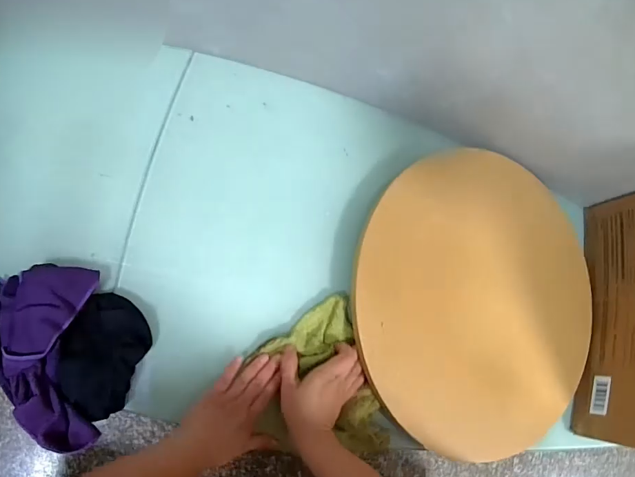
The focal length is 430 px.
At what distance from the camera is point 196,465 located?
0.370 meters

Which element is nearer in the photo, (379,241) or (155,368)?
(155,368)

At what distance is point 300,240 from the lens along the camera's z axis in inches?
21.66

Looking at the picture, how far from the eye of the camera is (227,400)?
0.449 metres

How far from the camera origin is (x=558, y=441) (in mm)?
561

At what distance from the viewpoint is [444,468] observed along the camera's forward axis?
2.075ft

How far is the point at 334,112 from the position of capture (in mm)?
611

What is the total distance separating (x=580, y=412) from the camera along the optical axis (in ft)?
2.019

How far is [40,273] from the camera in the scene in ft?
1.383

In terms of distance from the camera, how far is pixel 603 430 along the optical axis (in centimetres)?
56.3

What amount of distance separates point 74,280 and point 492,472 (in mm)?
762

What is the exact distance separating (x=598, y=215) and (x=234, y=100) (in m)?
0.696

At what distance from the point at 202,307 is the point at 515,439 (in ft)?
1.673

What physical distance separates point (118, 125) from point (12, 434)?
462 mm

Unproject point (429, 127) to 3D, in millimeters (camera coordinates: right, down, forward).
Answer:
(179, -184, 656)

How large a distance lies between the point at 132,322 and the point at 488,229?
495 mm

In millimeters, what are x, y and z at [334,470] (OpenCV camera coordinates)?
(16, 236, 388)

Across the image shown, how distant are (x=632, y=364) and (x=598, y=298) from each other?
0.148 meters

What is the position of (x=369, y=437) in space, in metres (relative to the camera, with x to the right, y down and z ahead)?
(0.067, 0.255, 0.504)
